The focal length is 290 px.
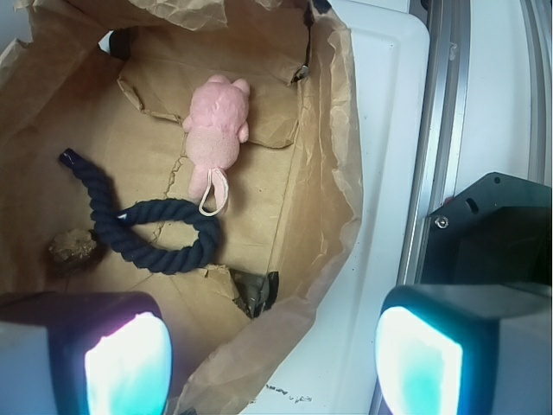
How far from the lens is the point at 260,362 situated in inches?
3.84

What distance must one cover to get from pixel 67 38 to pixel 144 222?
0.429 ft

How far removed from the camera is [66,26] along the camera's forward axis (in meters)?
0.153

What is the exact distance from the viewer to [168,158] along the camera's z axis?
0.228 metres

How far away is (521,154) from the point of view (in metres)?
0.233

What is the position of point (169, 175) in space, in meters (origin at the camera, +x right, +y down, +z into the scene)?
(-0.075, -0.028, 0.226)

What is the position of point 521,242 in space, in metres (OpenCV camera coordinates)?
(0.149, 0.018, 0.151)

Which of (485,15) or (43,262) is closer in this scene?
(43,262)

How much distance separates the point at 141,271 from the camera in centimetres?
21.6

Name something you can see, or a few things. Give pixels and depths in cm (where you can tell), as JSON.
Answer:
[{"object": "dark blue rope", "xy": [163, 233]}, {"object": "brown paper tray", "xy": [333, 172], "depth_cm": 9.6}]

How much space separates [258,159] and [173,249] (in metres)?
0.097

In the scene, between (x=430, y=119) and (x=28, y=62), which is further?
(x=430, y=119)

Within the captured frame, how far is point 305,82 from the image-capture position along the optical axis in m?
0.206

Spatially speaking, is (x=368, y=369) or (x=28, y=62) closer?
(x=28, y=62)

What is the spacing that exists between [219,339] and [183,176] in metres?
0.127

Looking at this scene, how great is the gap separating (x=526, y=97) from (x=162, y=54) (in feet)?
1.069

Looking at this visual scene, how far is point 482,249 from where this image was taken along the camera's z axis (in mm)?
178

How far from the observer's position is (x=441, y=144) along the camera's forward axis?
215 mm
